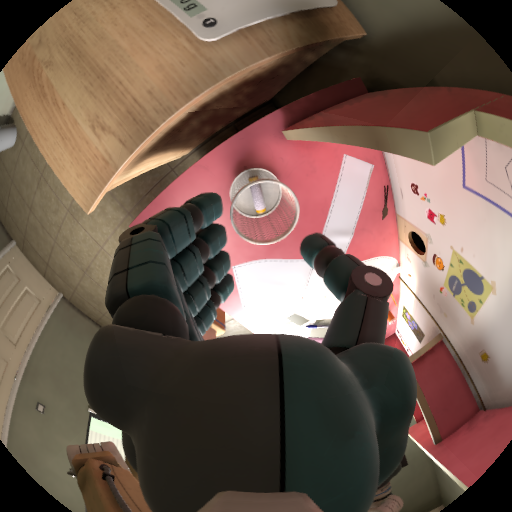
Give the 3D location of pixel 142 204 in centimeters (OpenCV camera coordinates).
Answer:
(-67.2, -30.5, 95.8)

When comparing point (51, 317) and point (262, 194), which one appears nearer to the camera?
point (262, 194)

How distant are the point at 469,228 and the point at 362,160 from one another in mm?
218

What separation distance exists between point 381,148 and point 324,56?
418mm

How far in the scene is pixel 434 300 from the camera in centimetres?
30.8

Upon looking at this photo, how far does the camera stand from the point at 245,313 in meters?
0.460

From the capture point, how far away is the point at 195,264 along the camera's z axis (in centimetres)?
13.0

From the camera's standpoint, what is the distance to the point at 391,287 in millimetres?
99

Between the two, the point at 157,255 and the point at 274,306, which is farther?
the point at 274,306

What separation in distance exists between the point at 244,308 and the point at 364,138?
1.384 ft

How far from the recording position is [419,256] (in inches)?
12.62

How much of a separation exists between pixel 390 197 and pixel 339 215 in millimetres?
137

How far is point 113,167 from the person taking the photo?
197mm

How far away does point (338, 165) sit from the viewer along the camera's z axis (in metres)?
0.280

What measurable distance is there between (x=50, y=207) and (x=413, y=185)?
191.4 cm

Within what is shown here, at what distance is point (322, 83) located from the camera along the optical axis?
328mm

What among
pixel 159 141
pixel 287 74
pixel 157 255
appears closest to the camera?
pixel 157 255

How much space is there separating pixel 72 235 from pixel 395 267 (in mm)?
1871

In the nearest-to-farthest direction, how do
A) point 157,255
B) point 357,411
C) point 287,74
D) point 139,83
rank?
point 357,411
point 157,255
point 139,83
point 287,74

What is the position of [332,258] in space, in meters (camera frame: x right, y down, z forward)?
(0.058, 0.002, 0.136)

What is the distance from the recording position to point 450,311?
0.806 ft

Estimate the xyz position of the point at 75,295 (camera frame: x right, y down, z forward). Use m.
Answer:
(-1.816, 0.397, 1.265)

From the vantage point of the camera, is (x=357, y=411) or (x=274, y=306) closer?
(x=357, y=411)
